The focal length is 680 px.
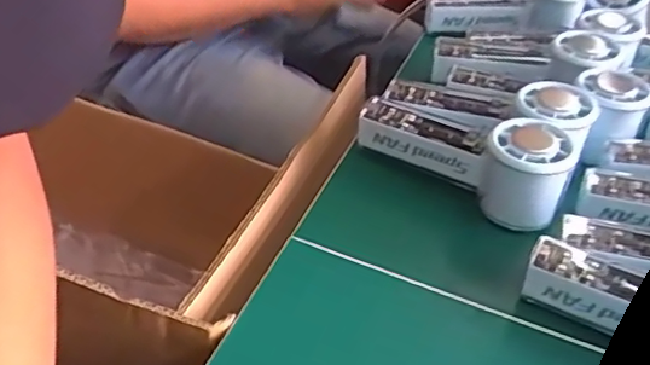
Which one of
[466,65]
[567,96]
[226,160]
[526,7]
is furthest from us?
[226,160]

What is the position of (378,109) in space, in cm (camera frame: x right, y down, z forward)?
(4.0, -5.5, 51.0)

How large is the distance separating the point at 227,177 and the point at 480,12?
33.0 centimetres

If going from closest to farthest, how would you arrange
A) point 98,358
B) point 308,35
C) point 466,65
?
point 98,358 → point 466,65 → point 308,35

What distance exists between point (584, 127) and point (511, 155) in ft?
0.226

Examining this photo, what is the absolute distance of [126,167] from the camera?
814mm

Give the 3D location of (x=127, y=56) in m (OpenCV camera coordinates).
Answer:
(-0.240, -0.153, 0.828)

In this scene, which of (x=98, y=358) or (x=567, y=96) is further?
(x=567, y=96)

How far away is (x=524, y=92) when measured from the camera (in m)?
0.502

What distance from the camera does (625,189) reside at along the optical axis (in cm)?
46.0

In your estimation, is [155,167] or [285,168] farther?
[155,167]

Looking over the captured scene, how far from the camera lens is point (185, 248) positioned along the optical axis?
0.846 m

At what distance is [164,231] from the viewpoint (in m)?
0.842

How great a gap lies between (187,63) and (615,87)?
0.477 meters

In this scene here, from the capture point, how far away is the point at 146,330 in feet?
1.289

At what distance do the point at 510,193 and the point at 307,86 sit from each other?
0.426 metres

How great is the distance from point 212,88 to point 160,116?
7.6 cm

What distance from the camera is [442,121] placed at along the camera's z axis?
49.8 centimetres

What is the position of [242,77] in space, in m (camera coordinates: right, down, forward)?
(-0.097, -0.122, 0.800)

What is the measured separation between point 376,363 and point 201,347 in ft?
0.327

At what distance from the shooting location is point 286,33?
100.0 cm

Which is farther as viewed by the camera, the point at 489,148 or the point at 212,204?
the point at 212,204

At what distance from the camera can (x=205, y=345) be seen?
15.05 inches
